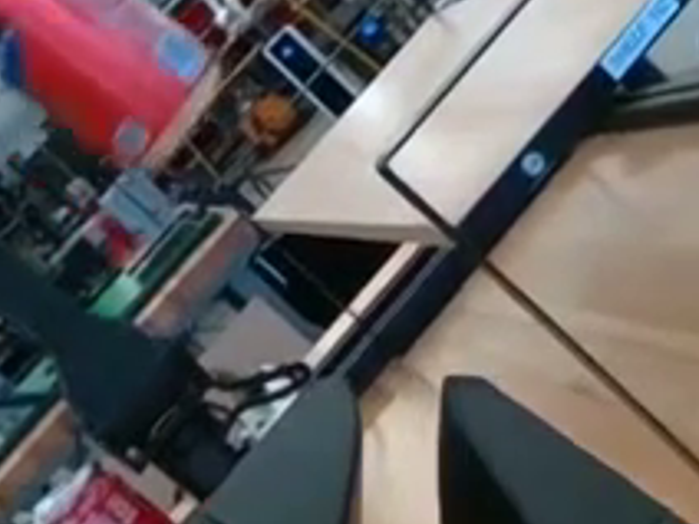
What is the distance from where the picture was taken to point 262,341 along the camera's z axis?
6.856 ft

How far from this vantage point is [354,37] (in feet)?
14.349

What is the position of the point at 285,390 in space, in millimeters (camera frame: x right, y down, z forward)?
(-51, 100, 839)

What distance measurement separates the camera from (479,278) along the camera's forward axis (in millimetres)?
776

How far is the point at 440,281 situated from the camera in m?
0.798

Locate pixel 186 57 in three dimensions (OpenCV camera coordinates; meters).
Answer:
(-0.071, -0.088, 0.459)

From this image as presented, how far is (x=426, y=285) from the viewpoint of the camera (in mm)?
796

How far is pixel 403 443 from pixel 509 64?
28.4 cm

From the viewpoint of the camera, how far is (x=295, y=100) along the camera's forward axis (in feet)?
14.011

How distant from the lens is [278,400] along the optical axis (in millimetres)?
832

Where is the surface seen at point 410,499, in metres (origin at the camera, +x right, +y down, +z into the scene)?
(0.033, 0.131, 0.597)

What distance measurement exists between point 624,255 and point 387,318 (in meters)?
0.225

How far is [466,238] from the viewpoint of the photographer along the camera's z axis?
1.176ft

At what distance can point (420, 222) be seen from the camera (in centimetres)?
39.8
